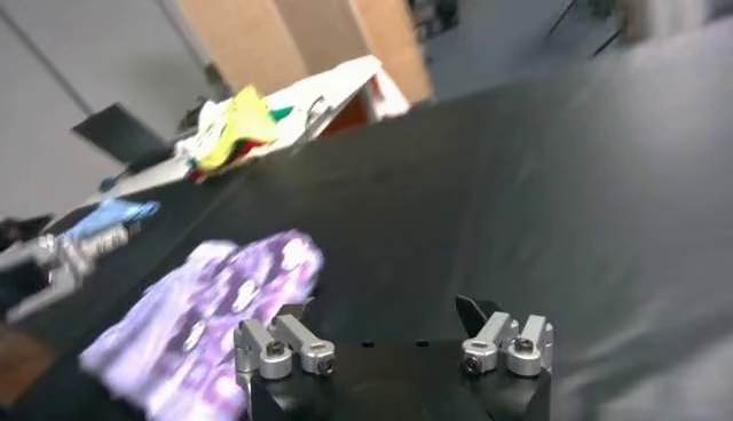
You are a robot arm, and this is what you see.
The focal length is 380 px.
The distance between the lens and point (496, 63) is 293.1 cm.
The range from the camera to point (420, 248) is 35.8 cm.
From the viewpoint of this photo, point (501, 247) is 31.2 cm away.
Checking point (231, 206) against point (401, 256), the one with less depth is point (401, 256).
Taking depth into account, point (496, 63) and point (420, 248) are 300.7 cm apart.
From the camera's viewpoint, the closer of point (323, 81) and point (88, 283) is point (88, 283).
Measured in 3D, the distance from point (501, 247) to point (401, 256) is 9.4 cm.
